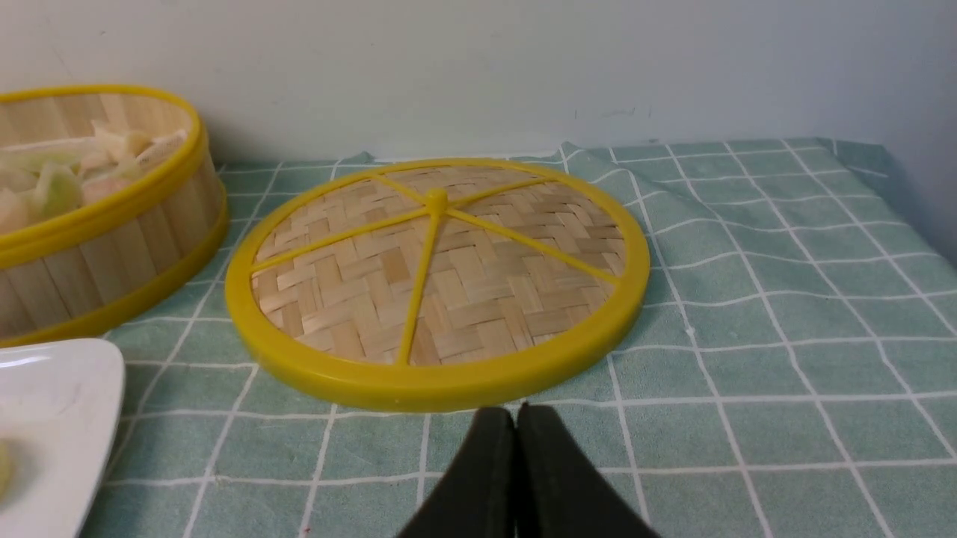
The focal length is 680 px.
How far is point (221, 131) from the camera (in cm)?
56.3
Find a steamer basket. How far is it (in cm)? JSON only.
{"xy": [105, 246], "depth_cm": 37.9}
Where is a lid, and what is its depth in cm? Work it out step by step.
Position in the image: (438, 284)
Opposite edges: (227, 302), (649, 269)
Apparent span = √((649 - 227)² + (302 - 269)²) = 423 px
Actual span ≈ 24.3 cm
Distance from the camera = focal length × actual span / apparent span = 680 × 24.3 / 423 = 39.1 cm
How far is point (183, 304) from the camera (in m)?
0.413
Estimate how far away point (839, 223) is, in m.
0.454
